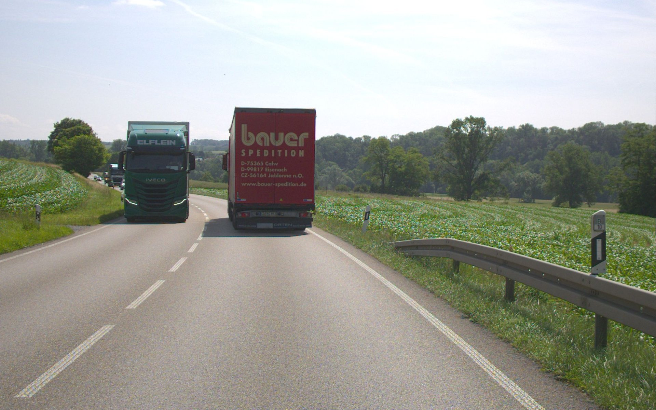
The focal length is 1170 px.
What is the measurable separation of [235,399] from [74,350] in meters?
2.80

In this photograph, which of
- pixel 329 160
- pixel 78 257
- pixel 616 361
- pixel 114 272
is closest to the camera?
pixel 616 361

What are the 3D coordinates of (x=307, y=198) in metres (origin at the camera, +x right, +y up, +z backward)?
(-0.56, 0.07, -36.08)

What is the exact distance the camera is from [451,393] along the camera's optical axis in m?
8.55

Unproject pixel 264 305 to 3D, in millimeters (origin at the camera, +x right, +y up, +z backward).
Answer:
(-769, -1306, -14759)

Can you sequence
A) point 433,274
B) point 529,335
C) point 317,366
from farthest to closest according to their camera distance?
point 433,274 > point 529,335 > point 317,366

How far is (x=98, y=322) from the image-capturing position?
12.9 m

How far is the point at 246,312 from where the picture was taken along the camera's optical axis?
13847 millimetres

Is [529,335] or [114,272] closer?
[529,335]

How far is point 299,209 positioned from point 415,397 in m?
27.9

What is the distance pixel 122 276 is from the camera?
19048mm

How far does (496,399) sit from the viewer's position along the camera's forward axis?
8.43 m

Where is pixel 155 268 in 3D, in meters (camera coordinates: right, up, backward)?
(-3.01, -1.20, -20.77)

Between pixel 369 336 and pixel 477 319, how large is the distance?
2021mm

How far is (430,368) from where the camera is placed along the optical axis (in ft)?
32.5

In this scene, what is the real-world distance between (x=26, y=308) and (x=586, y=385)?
7.94 meters

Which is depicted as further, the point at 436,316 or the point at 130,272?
the point at 130,272

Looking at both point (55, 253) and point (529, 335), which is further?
point (55, 253)

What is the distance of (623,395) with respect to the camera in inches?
317

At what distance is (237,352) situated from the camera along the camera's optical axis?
10608mm

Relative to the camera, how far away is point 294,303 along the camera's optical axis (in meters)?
14.9

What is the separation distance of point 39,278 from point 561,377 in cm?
1139

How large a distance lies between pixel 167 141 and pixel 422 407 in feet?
132
